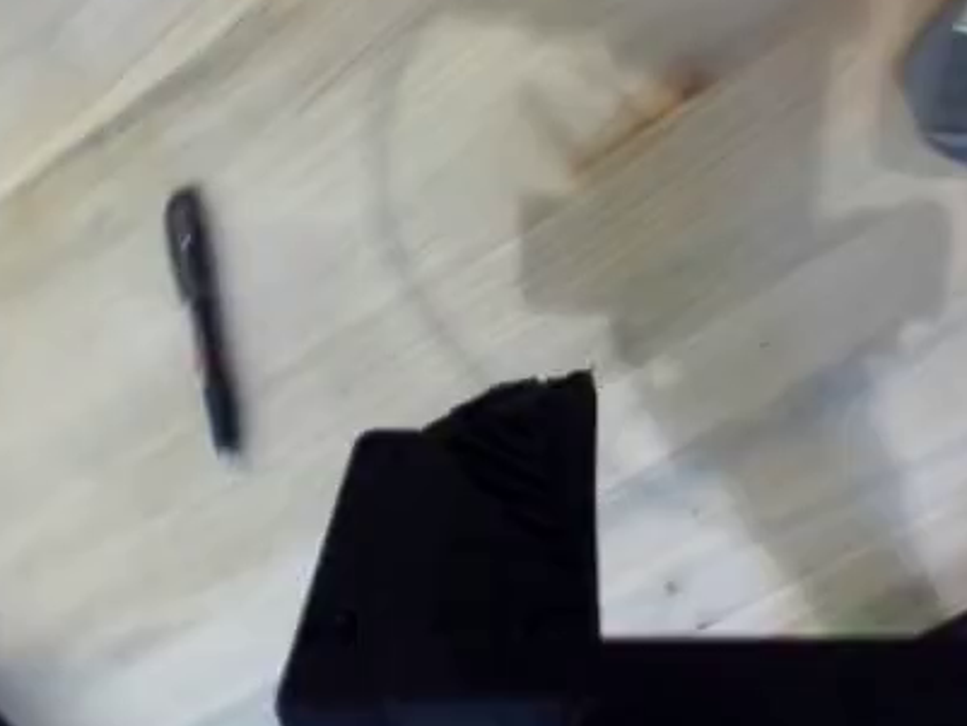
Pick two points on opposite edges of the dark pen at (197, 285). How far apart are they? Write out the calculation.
Real size ≈ 13.0 cm
Edges: (178, 191), (234, 457)
Size in the image = √((234 − 178)² + (457 − 191)²) = 272 px
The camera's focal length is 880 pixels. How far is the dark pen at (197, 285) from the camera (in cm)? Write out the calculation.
Depth = focal length × real size / size in the image = 880 × 13.0 / 272 = 42.1 cm
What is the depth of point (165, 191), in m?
0.406
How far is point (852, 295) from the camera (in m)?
0.403
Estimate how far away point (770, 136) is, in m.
0.387
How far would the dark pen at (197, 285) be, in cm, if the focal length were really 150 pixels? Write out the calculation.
Depth = focal length × real size / size in the image = 150 × 13.0 / 272 = 7.2 cm
